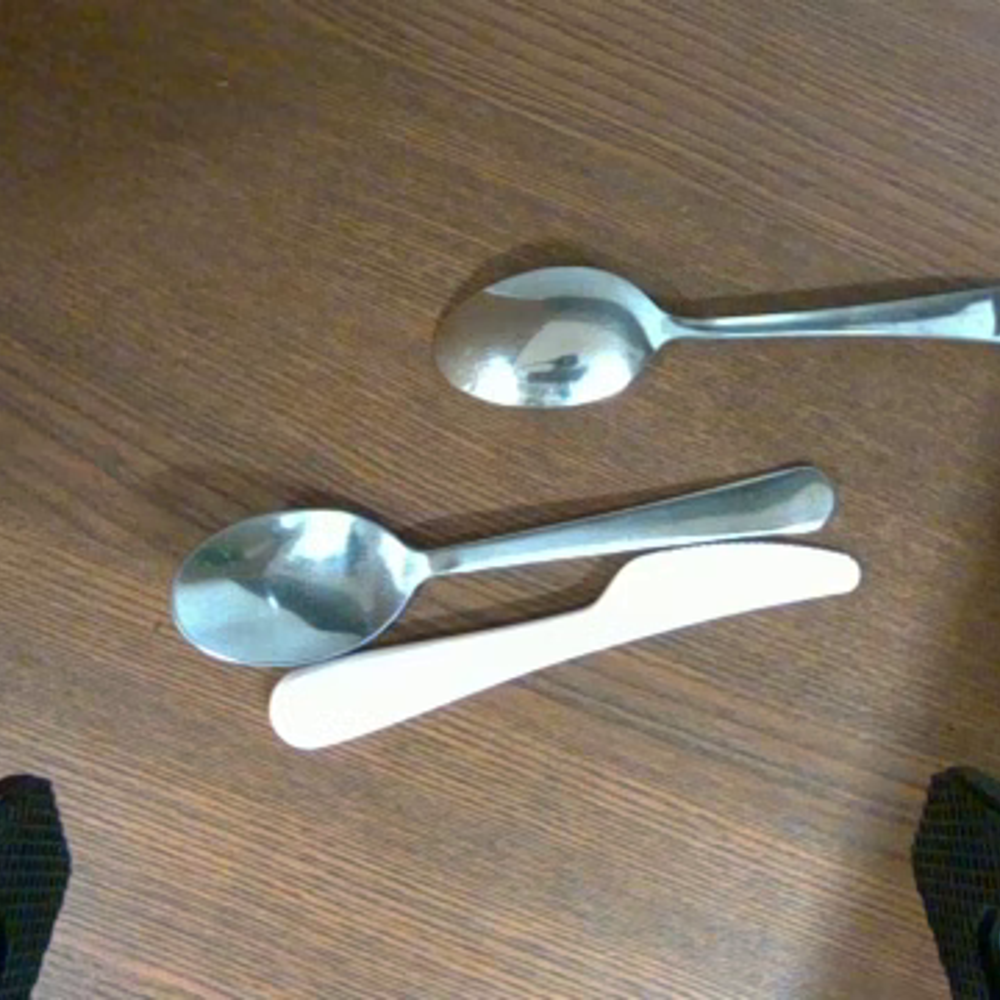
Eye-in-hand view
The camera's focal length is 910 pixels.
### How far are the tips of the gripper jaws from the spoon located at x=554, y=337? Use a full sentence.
The Euclidean distance from the gripper fingertips to the spoon located at x=554, y=337 is 190 mm.

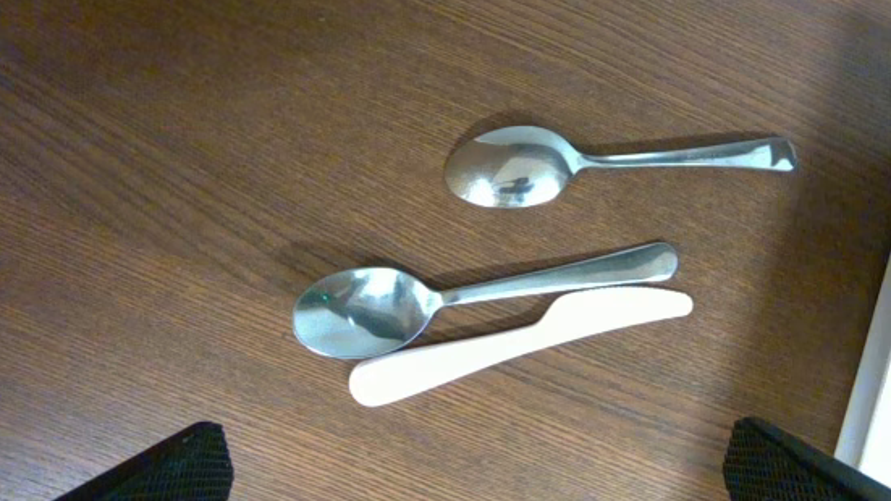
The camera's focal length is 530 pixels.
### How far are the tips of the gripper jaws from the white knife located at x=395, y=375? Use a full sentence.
The Euclidean distance from the gripper fingertips to the white knife is 159 mm.

